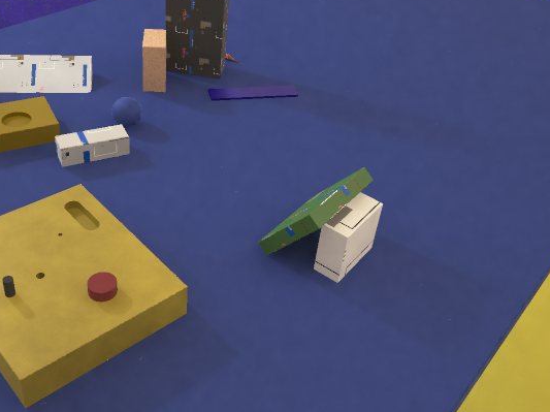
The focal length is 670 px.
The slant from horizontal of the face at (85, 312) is 0°.
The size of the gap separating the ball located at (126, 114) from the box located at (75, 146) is 2 cm.
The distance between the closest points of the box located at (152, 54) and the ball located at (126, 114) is 7 cm.
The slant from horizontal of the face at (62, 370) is 90°.
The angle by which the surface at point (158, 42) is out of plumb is 88°.
